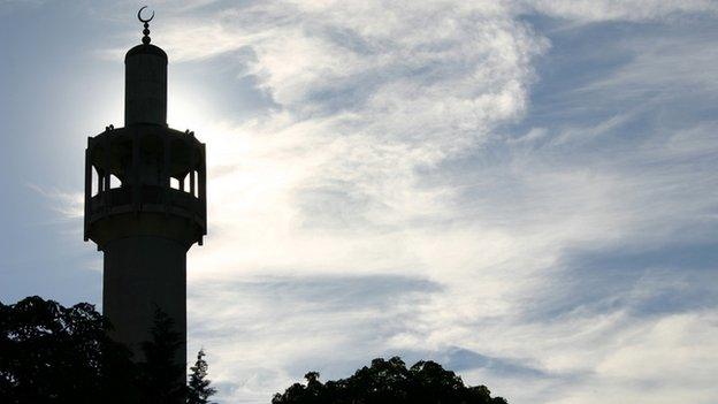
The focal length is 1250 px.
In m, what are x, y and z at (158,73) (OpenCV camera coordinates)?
(-8.09, -5.19, 50.47)

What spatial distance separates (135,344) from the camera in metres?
45.4

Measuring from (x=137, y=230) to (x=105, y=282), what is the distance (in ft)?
7.51

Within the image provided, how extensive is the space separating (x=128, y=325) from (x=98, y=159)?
24.8 ft

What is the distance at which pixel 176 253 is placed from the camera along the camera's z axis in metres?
48.1

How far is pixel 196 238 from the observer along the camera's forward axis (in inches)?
1949

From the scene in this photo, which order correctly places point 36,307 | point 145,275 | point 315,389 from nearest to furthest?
point 36,307
point 145,275
point 315,389

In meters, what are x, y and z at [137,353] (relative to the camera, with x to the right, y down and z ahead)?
(-8.08, 5.54, 45.69)

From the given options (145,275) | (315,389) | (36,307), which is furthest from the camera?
(315,389)

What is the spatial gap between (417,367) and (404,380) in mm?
1116

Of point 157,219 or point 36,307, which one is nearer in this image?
point 36,307

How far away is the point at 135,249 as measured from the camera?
4719cm

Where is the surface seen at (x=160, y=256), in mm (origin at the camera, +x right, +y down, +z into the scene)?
(-7513, 2047, 47406)

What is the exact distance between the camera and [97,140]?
1949 inches

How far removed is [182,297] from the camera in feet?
156

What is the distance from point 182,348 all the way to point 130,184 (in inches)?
265

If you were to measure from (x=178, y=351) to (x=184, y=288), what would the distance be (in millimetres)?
2565

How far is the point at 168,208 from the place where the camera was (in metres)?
48.0

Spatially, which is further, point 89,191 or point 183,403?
point 89,191

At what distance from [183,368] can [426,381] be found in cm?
1731

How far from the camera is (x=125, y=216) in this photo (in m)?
47.6

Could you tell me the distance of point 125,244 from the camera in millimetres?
47406
